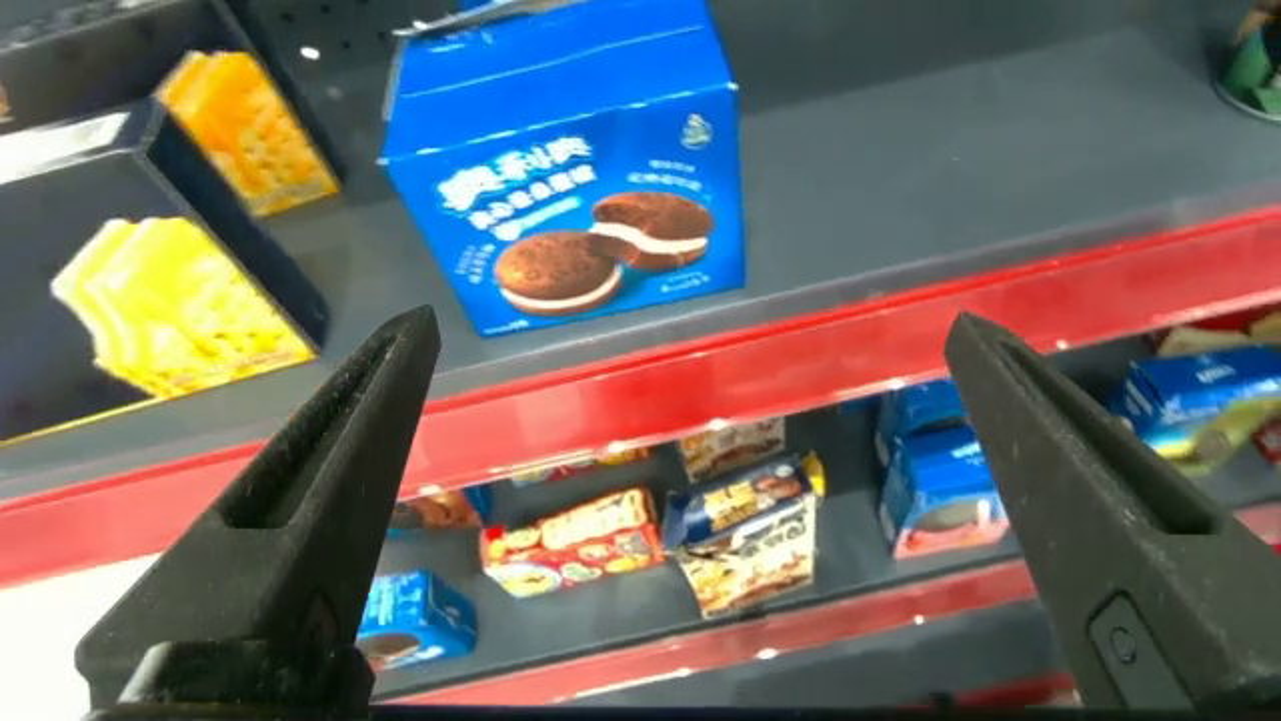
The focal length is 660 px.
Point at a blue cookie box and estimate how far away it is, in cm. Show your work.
Location: (563, 109)
Opposite edges: (402, 196), (736, 130)
Span in the image = sqrt((736 - 402)^2 + (196 - 130)^2) = 340 px
Physical span ≈ 11.2 cm
Distance = focal length * physical span / span in the image = 660 * 11.2 / 340 = 21.7 cm
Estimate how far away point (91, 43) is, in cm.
28.1
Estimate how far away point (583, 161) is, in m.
0.216
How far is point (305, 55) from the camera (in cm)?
45.0
